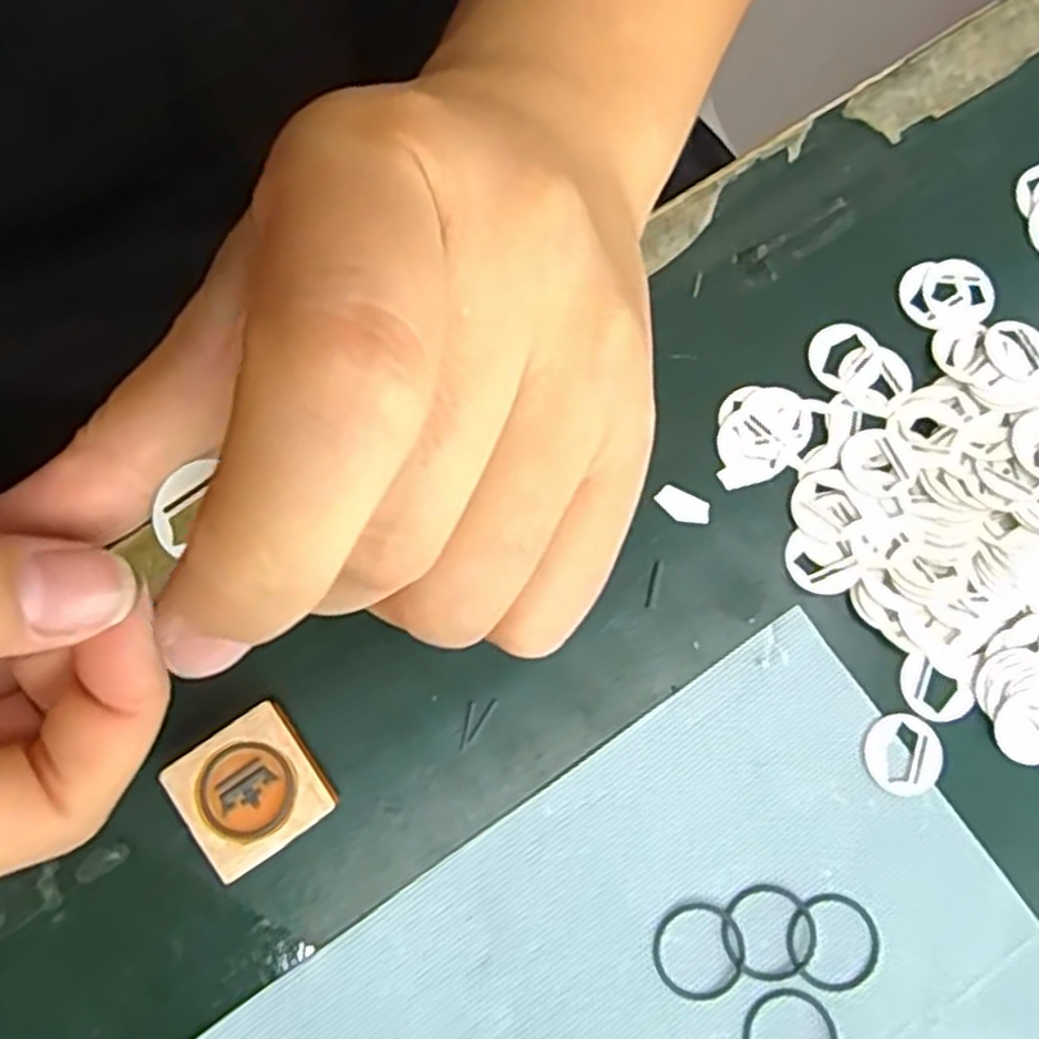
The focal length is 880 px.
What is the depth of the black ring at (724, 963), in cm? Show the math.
Endpoints: (698, 901), (698, 1001)
Real size ≈ 2.2 cm
Apparent size = 1001 − 901 = 100 px
Depth = focal length × real size ÷ apparent size = 880 × 2.2 ÷ 100 = 19.4 cm
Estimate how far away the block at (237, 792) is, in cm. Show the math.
Endpoints: (189, 831), (309, 751)
Real size ≈ 3.3 cm
Apparent size = √((309 − 189)² + (831 − 751)²) = 144 px
Depth = focal length × real size ÷ apparent size = 880 × 3.3 ÷ 144 = 20.2 cm
